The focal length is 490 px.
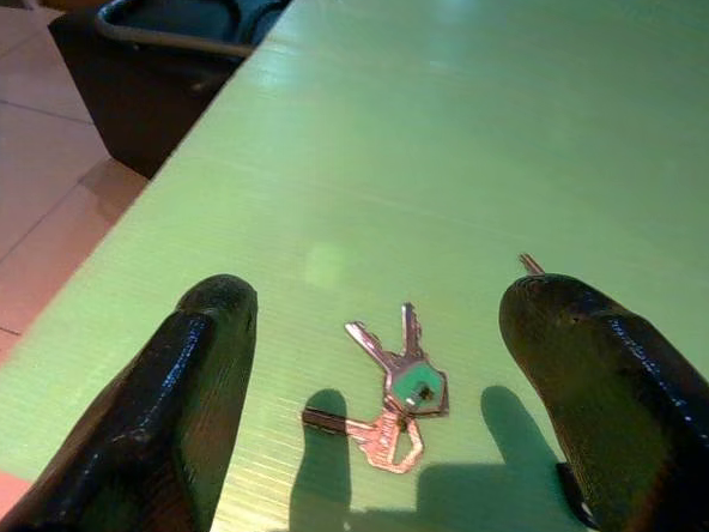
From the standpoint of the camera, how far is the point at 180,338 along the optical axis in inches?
2.85

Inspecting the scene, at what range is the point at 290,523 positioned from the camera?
155mm

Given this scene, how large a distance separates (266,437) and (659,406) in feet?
0.443

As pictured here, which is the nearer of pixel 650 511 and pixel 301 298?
pixel 650 511

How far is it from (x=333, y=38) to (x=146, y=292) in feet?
0.754

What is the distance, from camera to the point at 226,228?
0.230 meters

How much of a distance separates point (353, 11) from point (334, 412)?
1.018 feet

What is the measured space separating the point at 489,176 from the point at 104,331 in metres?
0.197

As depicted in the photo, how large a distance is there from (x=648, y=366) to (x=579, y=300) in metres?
0.020

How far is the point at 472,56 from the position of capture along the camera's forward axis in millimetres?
336

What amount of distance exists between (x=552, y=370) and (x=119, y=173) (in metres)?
1.073

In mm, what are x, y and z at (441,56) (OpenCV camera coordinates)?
(59, -143, 334)

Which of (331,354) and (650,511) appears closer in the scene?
(650,511)

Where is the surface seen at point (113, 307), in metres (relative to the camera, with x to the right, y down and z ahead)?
(-0.100, 0.017, 0.201)

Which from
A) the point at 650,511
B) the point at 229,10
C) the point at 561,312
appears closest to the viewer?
the point at 650,511

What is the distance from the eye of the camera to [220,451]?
3.15 inches

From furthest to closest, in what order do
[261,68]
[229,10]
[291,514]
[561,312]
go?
[229,10] → [261,68] → [291,514] → [561,312]

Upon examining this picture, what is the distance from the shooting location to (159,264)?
0.216 metres

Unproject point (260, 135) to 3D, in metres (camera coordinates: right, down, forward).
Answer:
(-0.053, -0.073, 0.273)

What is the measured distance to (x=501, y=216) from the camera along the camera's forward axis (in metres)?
0.242

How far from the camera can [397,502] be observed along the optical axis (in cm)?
16.0

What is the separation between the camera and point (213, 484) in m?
0.077

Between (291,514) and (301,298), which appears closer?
(291,514)
